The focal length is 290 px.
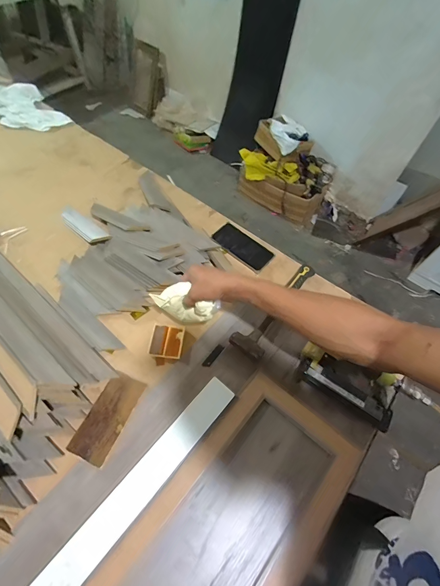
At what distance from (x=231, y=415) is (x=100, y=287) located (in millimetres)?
390

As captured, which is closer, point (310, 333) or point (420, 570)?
point (420, 570)

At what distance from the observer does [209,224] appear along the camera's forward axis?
786 mm

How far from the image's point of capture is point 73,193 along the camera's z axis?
86.7cm

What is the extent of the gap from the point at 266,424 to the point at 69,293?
1.687 feet

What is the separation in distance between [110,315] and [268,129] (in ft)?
5.503

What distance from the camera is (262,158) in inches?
70.42

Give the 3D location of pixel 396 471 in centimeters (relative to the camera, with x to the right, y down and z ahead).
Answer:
(73.3, 74.3, 119.0)

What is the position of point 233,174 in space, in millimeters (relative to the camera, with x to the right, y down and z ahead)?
(104, -895, 2152)

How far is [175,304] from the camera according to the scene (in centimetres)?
54.2

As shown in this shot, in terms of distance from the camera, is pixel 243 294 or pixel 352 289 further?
pixel 352 289

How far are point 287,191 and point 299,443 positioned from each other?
5.289 ft

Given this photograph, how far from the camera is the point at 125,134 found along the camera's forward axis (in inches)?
89.89

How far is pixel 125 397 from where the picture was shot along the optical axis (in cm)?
54.1

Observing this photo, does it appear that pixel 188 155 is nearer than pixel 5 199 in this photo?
No

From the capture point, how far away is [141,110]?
245.8 cm

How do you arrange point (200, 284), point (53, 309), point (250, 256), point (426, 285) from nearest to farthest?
point (200, 284) < point (53, 309) < point (250, 256) < point (426, 285)

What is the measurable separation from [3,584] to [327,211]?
2.102 meters

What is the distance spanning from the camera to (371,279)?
5.761ft

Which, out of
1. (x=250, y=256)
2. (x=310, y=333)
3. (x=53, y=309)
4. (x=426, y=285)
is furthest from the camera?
(x=426, y=285)

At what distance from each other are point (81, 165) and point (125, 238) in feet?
1.360

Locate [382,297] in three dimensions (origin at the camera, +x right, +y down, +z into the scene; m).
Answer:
(0.975, 0.028, 1.722)

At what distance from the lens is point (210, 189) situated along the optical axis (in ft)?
7.195
